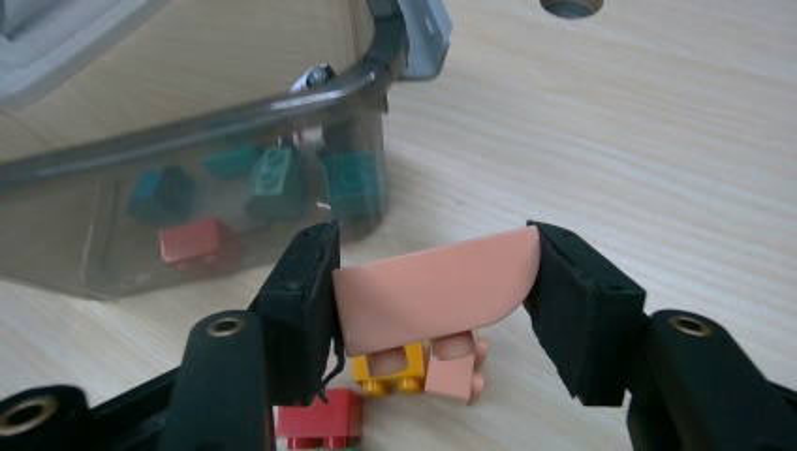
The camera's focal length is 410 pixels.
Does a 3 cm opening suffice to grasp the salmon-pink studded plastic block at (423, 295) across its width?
Yes.
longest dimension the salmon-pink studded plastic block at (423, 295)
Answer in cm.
4.6
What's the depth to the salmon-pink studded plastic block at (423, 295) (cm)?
8.8
